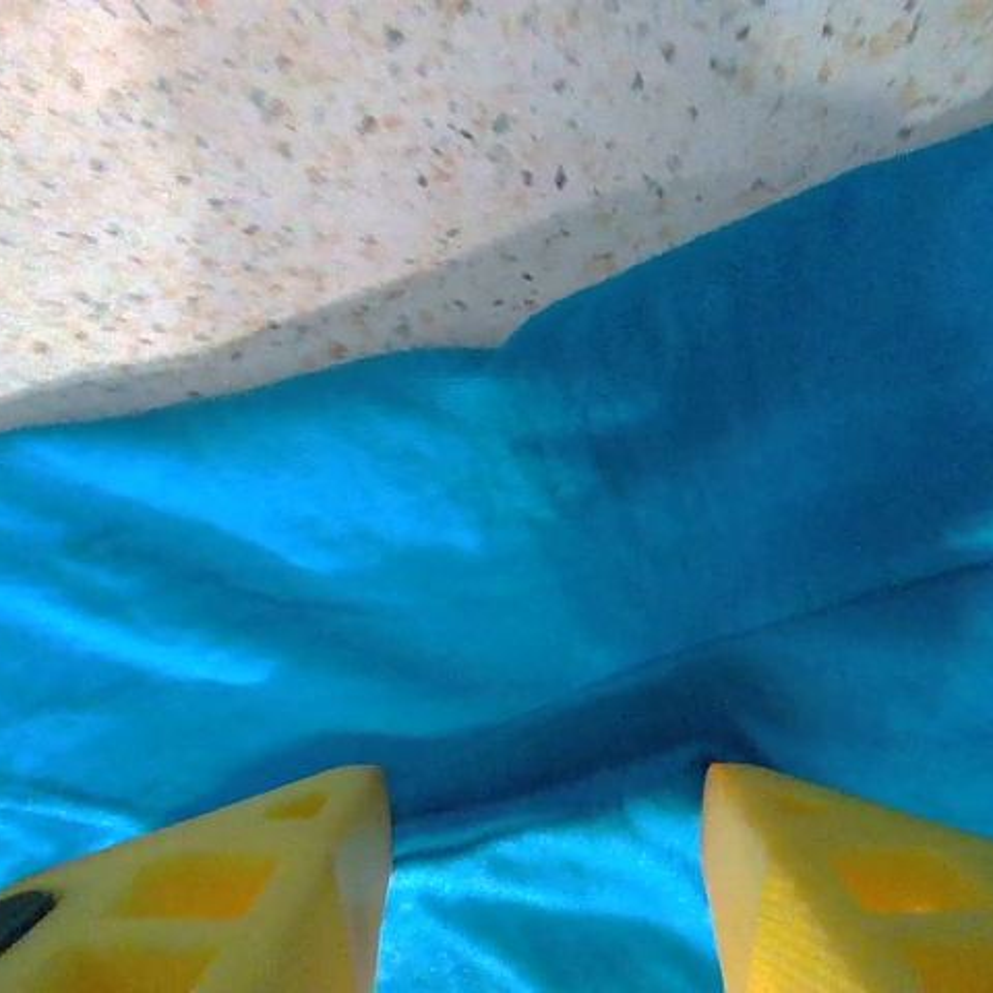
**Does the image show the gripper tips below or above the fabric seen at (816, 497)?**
In the image, the gripper tips are below the fabric seen at (816, 497).

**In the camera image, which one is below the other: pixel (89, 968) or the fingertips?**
In the camera image, pixel (89, 968) is below the fingertips.

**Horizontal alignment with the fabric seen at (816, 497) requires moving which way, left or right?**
Compared with the jaws, the fabric seen at (816, 497) is off to the right.

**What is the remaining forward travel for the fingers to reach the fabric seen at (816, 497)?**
The along-axis distance from the fingertips to the fabric seen at (816, 497) works out to 3.3 cm.

